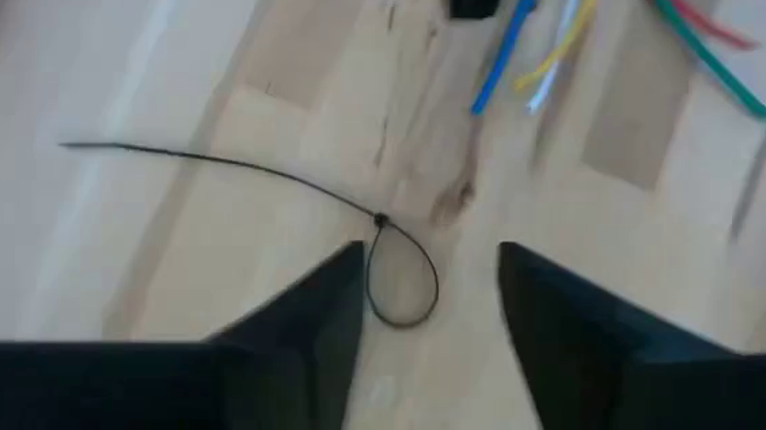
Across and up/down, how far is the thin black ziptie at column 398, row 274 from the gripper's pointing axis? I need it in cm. left: 0.5; down: 6.0
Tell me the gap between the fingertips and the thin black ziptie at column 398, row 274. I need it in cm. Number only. 11.4
